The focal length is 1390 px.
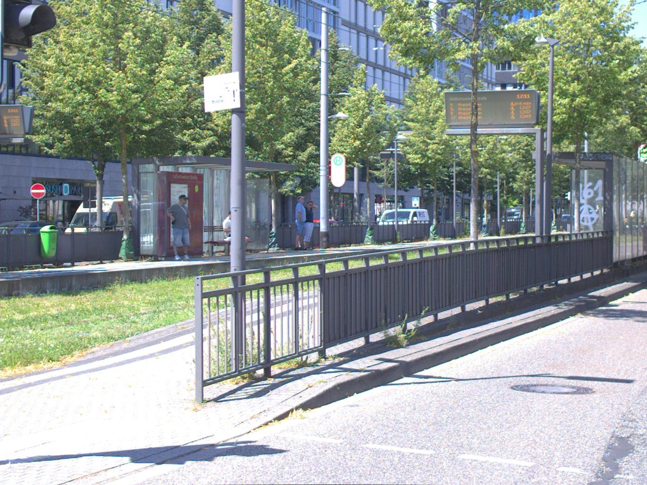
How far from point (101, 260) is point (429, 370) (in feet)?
67.1

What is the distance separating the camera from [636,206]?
3307cm

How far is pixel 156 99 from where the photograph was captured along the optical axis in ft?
113

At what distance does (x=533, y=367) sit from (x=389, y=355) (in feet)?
6.10

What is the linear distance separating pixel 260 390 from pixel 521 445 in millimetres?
2819

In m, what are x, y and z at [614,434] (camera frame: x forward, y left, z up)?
(10.57, -2.22, -1.45)

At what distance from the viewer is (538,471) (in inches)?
354

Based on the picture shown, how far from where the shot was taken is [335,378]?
12536 mm

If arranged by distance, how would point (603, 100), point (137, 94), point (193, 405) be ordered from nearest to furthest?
1. point (193, 405)
2. point (603, 100)
3. point (137, 94)

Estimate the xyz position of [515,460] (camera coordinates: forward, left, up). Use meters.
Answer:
(9.35, -1.29, -1.46)

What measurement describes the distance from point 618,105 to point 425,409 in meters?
20.5

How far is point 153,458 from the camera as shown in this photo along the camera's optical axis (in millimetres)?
8938

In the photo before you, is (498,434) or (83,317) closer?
(498,434)

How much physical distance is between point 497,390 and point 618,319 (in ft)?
34.8

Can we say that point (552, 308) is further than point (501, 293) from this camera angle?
Yes

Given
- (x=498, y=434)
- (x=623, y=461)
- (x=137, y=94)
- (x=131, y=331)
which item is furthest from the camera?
(x=137, y=94)

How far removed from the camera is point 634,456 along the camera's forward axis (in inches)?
385

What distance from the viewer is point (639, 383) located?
14.1 metres

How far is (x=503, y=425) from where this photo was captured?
35.9ft

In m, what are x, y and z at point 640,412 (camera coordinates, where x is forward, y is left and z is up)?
(11.92, -2.72, -1.45)

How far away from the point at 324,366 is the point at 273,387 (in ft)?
5.22

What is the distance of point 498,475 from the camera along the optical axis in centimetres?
879
